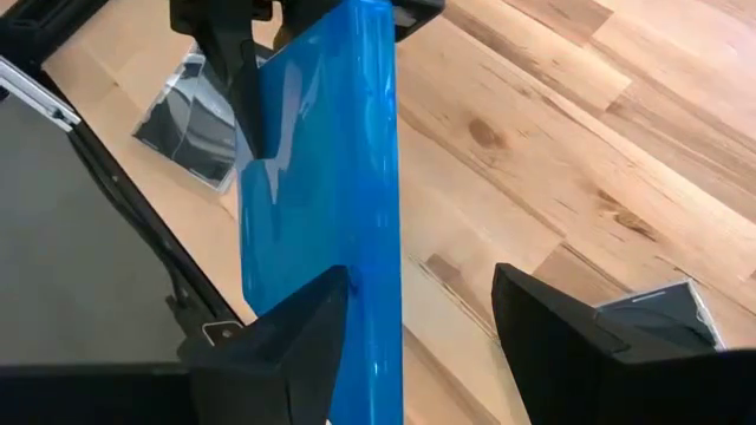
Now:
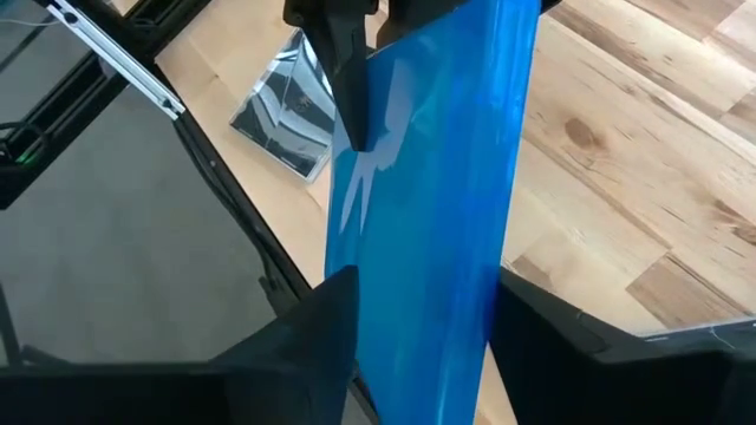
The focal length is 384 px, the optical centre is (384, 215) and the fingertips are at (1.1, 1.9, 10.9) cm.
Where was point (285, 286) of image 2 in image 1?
[198, 303]
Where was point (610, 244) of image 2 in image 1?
[513, 237]
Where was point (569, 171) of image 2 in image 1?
[475, 170]
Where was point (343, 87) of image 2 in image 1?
[238, 97]
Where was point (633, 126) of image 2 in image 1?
[529, 125]
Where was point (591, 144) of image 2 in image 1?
[492, 143]
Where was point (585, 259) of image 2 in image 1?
[492, 252]
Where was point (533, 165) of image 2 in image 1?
[442, 167]
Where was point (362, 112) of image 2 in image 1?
[257, 120]
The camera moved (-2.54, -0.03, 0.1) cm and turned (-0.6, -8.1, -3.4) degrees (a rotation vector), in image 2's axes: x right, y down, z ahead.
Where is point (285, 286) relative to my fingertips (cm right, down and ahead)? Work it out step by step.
Same point in image 1: (198, 303)
Lens distortion: small
Corrected for the turn = (198, 303) rotated by (0.6, 8.1, 3.4) degrees = (257, 285)
Parallax in x = 257 - 285 = -28 px
Pixels from centre = 257 - 384 = -127 px
Depth = (focal length * move right - pixels from centre * move ahead) / parallax = (384 * (-2.54) - (-127) * 0.1) / (-28) = (-975.36 - (-12.7)) / (-28) = -962.66 / (-28) = 34.4 cm
Right of the camera = (x - centre x) * depth / focal length = (285 - 384) * 34.4 / 384 = -8.9 cm
Down from the camera = (y - centre y) * depth / focal length = (286 - 215) * 34.4 / 384 = 6.4 cm
From the fingertips = (right, down, depth) - fingertips = (-8.9, 6.4, 34.4) - (1.1, 1.9, 10.9) = (-10.0, 4.5, 23.5) cm
If I closed now, would that point be between the fingertips? no
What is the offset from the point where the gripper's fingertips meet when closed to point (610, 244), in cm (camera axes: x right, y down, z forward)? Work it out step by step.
Same point in image 1: (513, 237)
Lens distortion: small
Corrected for the turn = (513, 237) rotated by (0.6, 8.1, 3.4) degrees = (575, 244)
Parallax in x = 575 - 610 = -35 px
Pixels from centre = 575 - 384 = 191 px
Depth = (focal length * move right - pixels from centre * move ahead) / parallax = (384 * (-2.54) - 191 * 0.1) / (-35) = (-975.36 - 19.1) / (-35) = -994.46 / (-35) = 28.4 cm
Right of the camera = (x - centre x) * depth / focal length = (610 - 384) * 28.4 / 384 = 16.7 cm
Down from the camera = (y - centre y) * depth / focal length = (244 - 215) * 28.4 / 384 = 2.1 cm
From the fingertips = (right, down, depth) - fingertips = (16.7, 2.1, 28.4) - (1.1, 1.9, 10.9) = (15.6, 0.2, 17.5) cm
If I closed now, would that point be between the fingertips? no
